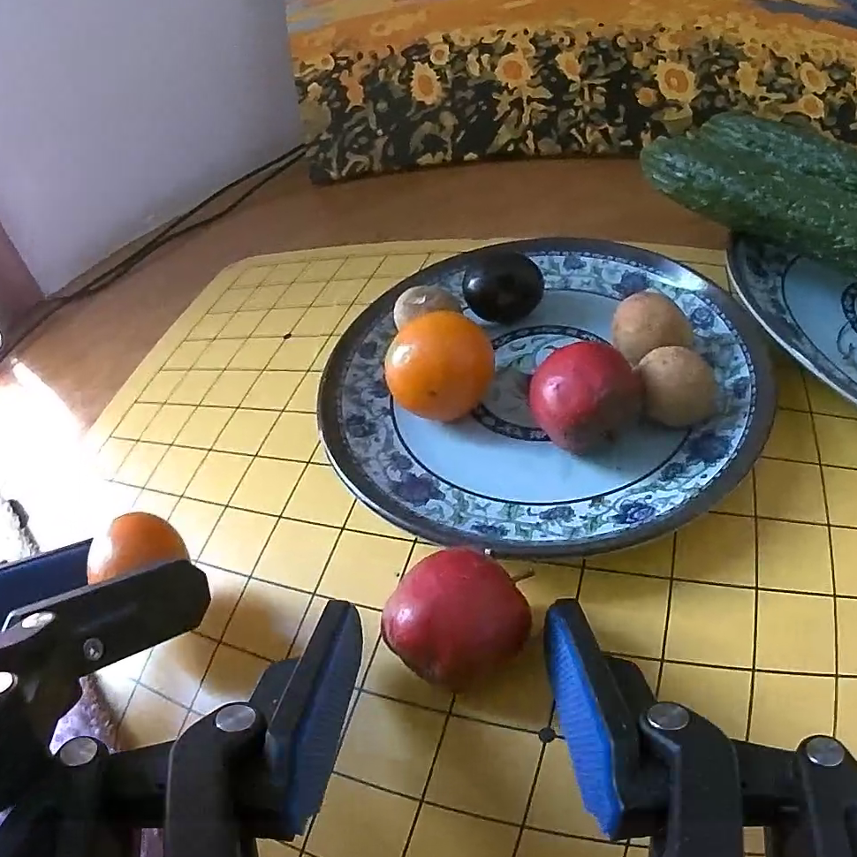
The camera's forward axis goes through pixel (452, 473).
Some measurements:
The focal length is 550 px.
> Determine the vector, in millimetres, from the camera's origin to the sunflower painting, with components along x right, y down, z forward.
(14, -312, 276)
